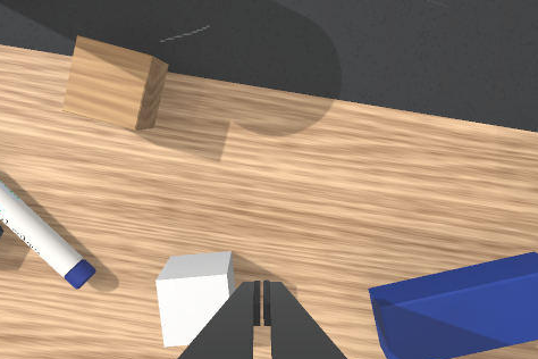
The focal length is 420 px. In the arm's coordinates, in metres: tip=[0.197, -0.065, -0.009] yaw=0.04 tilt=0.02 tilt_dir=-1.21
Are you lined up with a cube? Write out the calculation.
Cube: pixel (192, 293)
Going straight down, the gripper lands at: (261, 240)
Gap right in the picture ≈ -0.030 m
Gap up in the picture ≈ -0.014 m
Picture right, in the arm's axes = (cos(yaw), sin(yaw)) = (cos(0.04), sin(0.04)) = (0.999, 0.040)
Picture up, in the arm's axes = (-sin(yaw), cos(yaw)) = (-0.040, 0.999)
Move = gap right × picture right + gap up × picture up = -0.030 × (0.999, 0.040) + (-0.014) × (-0.040, 0.999) = (-0.029, -0.015) m
Goal = tip + move = (0.197, -0.065) + (-0.029, -0.015) = (0.168, -0.080) m
Distance to move = √((-0.029)² + (-0.015)²) = 0.033 m
Lined up (within 0.02 m)? 0.033 ≥ 0.02, so no
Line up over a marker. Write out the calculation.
Marker: pixel (22, 219)
Going straight down, the gripper lands at: (261, 240)
Gap right in the picture ≈ -0.112 m
Gap up in the picture ≈ 0.014 m
Picture right, in the arm's axes = (cos(yaw), sin(yaw)) = (cos(0.04), sin(0.04)) = (0.999, 0.040)
Picture up, in the arm's axes = (-sin(yaw), cos(yaw)) = (-0.040, 0.999)
Move = gap right × picture right + gap up × picture up = -0.112 × (0.999, 0.040) + 0.014 × (-0.040, 0.999) = (-0.112, 0.010) m
Goal = tip + move = (0.197, -0.065) + (-0.112, 0.010) = (0.085, -0.055) m
Distance to move = √((-0.112)² + 0.010²) = 0.112 m
Lined up to begin with (within 0.02 m)? 0.112 ≥ 0.02, so no
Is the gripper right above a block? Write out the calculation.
Block: pixel (471, 309)
Going straight down, the gripper lands at: (261, 240)
Gap right in the picture ≈ 0.095 m
Gap up in the picture ≈ -0.026 m
Picture right, in the arm's axes = (cos(yaw), sin(yaw)) = (cos(0.04), sin(0.04)) = (0.999, 0.040)
Picture up, in the arm's axes = (-sin(yaw), cos(yaw)) = (-0.040, 0.999)
Move = gap right × picture right + gap up × picture up = 0.095 × (0.999, 0.040) + (-0.026) × (-0.040, 0.999) = (0.096, -0.022) m
Goal = tip + move = (0.197, -0.065) + (0.096, -0.022) = (0.293, -0.087) m
Distance to move = √(0.096² + (-0.022)²) = 0.098 m
Lined up (within 0.02 m)? 0.098 ≥ 0.02, so no
